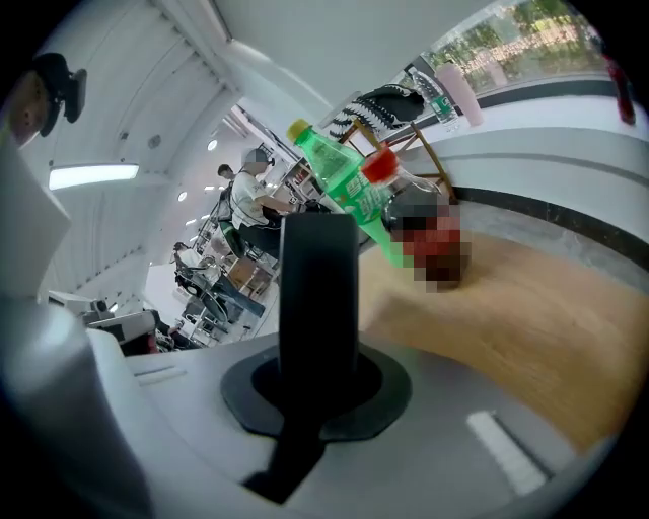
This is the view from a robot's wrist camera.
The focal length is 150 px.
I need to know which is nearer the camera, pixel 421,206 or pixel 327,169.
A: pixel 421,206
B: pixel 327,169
A
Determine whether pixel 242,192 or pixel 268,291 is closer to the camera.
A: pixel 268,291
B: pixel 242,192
B
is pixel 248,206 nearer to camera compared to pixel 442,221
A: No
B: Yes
A
